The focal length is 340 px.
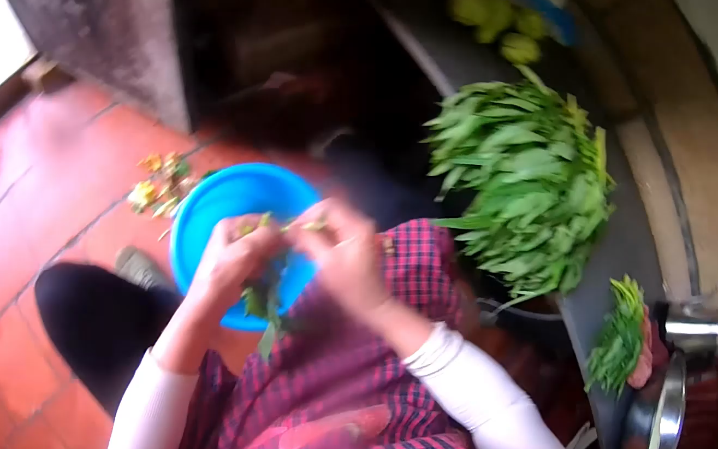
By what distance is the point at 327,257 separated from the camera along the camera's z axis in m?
0.31

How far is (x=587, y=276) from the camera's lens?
1.478 feet

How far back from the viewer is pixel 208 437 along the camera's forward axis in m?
0.30

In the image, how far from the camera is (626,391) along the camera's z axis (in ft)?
1.60

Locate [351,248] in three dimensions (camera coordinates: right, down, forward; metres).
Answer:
(-0.007, 0.022, 0.309)

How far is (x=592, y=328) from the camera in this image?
0.45m

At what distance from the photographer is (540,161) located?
34.5 centimetres

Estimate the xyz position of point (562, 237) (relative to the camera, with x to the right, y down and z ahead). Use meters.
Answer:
(0.246, 0.009, 0.353)

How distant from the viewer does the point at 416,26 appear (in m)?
0.50

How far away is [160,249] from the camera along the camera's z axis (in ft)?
2.25

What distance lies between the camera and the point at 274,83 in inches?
32.62

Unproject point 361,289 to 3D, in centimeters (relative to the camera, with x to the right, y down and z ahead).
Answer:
(0.2, 6.0, 30.6)

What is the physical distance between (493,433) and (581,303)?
0.29m

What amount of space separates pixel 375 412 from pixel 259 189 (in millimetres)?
419

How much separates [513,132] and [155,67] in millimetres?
549

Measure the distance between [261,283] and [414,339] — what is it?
179 mm
